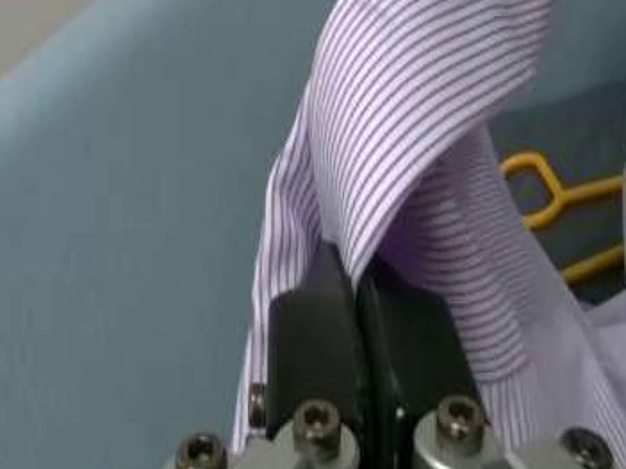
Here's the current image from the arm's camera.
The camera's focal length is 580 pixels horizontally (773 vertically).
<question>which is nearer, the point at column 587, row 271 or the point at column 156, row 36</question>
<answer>the point at column 587, row 271</answer>
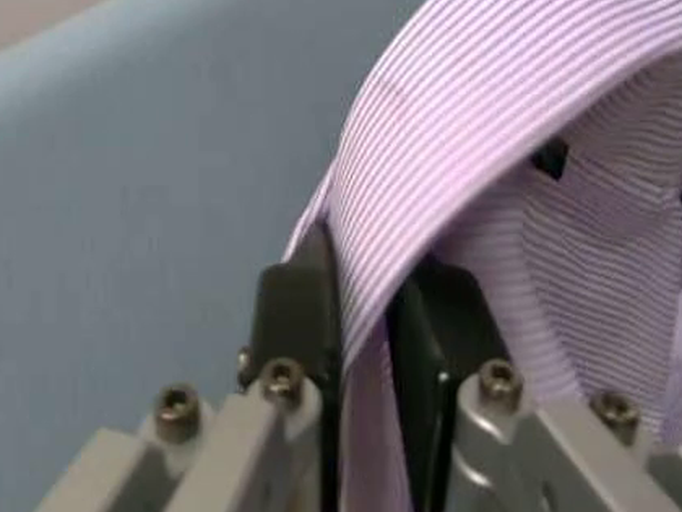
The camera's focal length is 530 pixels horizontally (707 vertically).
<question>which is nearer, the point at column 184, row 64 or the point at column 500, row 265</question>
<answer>the point at column 500, row 265</answer>
